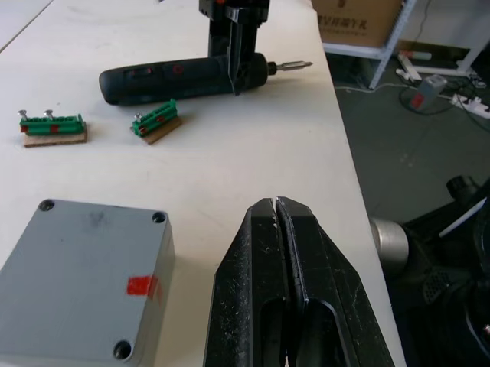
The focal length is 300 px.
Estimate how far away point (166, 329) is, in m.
0.18
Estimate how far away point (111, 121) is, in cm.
28.5
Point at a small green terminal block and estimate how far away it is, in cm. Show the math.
Location: (148, 122)
Endpoints: (132, 129), (175, 104)
Apparent size = √((175 − 132)² + (129 − 104)²) = 50 px
True size ≈ 4.7 cm
Distance from the camera = focal length × true size / apparent size = 300 × 4.7 / 50 = 28.2 cm
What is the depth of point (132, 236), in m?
0.16
